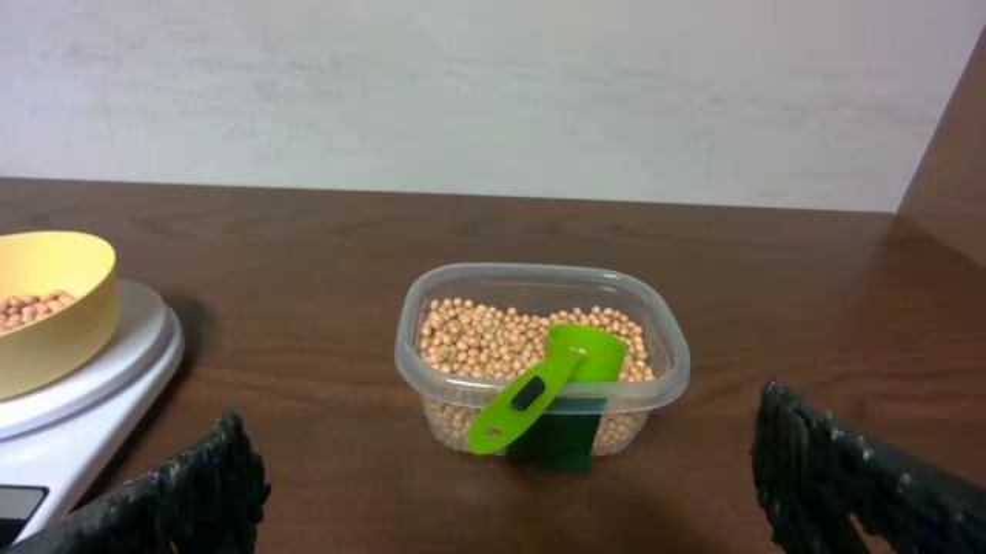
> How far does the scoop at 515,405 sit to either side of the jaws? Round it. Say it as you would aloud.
one centimetre right
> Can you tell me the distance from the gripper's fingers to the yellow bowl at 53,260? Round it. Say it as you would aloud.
thirty-six centimetres
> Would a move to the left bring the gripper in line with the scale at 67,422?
yep
